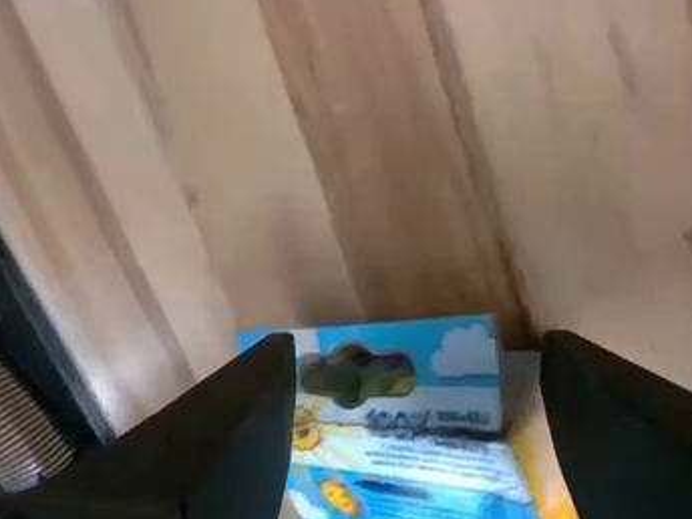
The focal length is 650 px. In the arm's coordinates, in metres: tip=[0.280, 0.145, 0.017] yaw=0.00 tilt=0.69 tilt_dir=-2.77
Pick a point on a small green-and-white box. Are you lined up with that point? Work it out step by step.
Small green-and-white box: pixel (411, 467)
Where the gripper would land if it went straight down: (457, 325)
Offset right in the picture ≈ 0.000 m
Offset up in the picture ≈ -0.025 m
Picture right, in the arm's axes = (cos(yaw), sin(yaw)) = (cos(0.00), sin(0.00)) = (1.000, 0.000)
Picture up, in the arm's axes = (-sin(yaw), cos(yaw)) = (0.000, 1.000)
Move = offset right × picture right + offset up × picture up = 0.000 × (1.000, 0.000) + (-0.025) × (0.000, 1.000) = (0.000, -0.025) m
Target = tip + move = (0.280, 0.145) + (0.000, -0.025) = (0.280, 0.120) m
Length of the move = √(0.000² + (-0.025)²) = 0.025 m
Lined up (within 0.02 m)? 0.025 ≥ 0.02, so no
